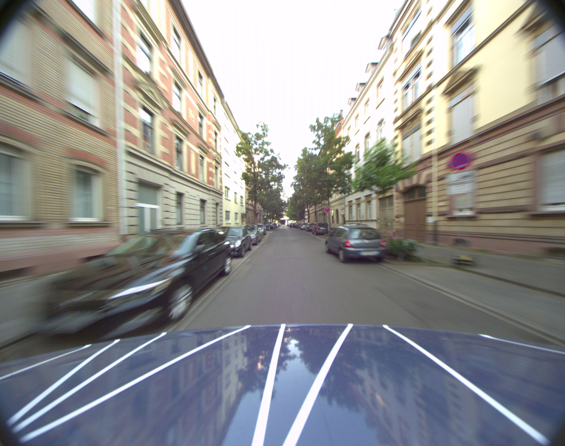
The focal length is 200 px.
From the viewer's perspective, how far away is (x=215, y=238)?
18.5ft

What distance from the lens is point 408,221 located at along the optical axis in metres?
13.8

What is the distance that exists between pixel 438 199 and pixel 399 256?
5.47 m

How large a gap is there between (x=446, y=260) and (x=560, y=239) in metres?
2.81

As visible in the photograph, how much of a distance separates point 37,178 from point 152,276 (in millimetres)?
5499

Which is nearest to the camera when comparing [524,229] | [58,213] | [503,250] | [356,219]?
[58,213]

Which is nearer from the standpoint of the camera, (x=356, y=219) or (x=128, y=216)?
(x=128, y=216)

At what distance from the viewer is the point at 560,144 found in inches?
237

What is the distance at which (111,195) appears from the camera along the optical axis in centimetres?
763

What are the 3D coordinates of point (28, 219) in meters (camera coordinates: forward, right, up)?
(5.12, -6.60, 0.15)

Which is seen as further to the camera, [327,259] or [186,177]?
[186,177]

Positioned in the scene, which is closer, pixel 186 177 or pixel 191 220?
pixel 186 177

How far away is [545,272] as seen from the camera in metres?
5.65

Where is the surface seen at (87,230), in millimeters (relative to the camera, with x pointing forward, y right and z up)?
(6560, -6494, -177)

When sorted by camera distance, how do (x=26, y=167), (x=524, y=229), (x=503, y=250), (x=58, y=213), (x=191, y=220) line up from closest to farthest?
(x=26, y=167), (x=58, y=213), (x=524, y=229), (x=503, y=250), (x=191, y=220)

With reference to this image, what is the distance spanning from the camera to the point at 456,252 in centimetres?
918

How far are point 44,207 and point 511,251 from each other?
49.6ft

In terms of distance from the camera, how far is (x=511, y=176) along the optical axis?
23.9ft

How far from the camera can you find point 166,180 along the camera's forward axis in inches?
427

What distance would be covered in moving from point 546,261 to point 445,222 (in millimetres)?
4100

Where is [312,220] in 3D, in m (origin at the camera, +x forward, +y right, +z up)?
(57.38, 8.39, 1.48)

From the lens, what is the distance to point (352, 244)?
715 centimetres

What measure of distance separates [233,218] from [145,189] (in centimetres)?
1624
